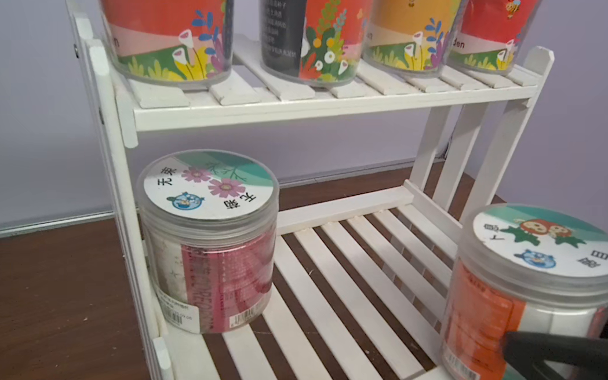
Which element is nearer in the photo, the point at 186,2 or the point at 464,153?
the point at 186,2

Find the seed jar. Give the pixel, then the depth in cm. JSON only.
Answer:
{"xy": [534, 293], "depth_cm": 18.0}

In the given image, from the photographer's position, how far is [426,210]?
402 mm

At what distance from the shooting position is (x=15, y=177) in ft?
1.783

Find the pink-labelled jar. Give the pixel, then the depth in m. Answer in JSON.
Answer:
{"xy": [210, 247], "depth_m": 0.221}

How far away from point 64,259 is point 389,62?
43.8 centimetres

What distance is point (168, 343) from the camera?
23.7 cm

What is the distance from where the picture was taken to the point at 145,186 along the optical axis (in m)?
0.229

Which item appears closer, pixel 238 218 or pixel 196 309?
pixel 238 218

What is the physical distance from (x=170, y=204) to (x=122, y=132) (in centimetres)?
5.6

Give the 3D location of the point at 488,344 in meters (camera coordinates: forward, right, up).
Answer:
(0.200, 0.102, -0.080)

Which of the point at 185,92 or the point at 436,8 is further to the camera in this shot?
the point at 436,8

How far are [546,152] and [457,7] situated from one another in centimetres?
59.1

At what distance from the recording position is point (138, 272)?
0.674 ft

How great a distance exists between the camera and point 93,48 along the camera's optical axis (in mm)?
160

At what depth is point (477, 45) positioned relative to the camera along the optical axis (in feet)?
0.879

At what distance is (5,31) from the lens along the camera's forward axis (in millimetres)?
480

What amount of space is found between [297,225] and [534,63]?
0.722 feet

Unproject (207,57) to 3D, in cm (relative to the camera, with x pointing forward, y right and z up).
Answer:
(18.4, -4.1, 5.2)
